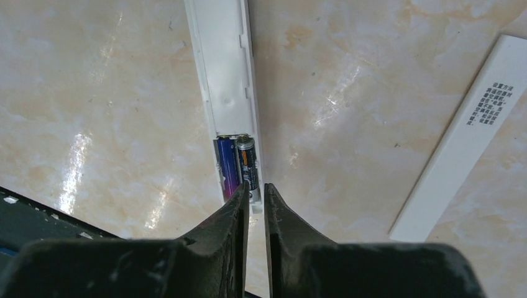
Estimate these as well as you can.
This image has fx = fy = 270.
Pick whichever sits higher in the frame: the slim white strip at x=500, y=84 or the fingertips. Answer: the slim white strip at x=500, y=84
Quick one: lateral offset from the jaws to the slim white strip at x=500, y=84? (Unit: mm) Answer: right 143
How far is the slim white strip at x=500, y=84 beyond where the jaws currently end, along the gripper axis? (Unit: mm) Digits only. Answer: 49
